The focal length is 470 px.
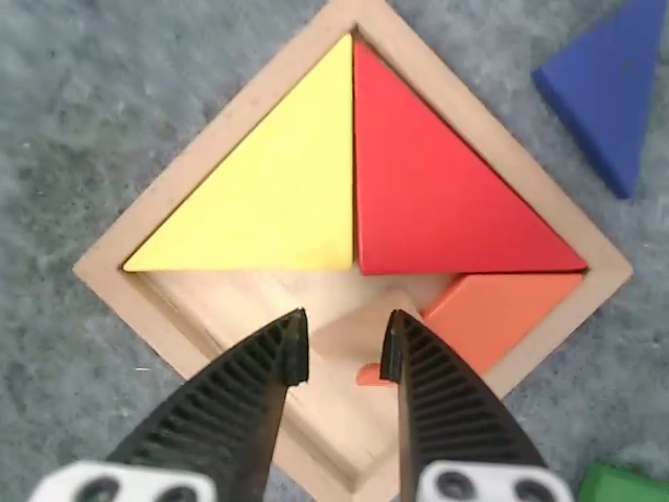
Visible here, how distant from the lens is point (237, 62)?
0.15 m

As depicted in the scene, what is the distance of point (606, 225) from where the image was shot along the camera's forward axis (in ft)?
0.49

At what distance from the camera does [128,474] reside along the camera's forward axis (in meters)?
0.07

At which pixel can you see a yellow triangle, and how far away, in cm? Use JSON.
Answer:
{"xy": [267, 188], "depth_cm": 14.5}

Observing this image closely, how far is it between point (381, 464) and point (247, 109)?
120mm

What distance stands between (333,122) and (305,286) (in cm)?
5.2

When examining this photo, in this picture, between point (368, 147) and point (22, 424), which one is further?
point (22, 424)

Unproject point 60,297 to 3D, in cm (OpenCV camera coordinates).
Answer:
(-9.0, 1.7, 15.9)

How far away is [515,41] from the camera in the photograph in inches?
5.71

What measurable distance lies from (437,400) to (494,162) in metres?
0.08

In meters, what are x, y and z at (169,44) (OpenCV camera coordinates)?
(-0.050, -0.063, 0.150)

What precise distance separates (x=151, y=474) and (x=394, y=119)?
11.0cm

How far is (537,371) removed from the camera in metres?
0.16

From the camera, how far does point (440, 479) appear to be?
75mm

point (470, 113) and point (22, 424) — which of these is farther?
point (22, 424)

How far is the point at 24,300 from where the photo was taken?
0.16 meters

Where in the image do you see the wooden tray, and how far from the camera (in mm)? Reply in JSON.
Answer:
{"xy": [99, 272], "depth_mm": 149}

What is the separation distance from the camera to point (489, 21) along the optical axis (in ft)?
0.47
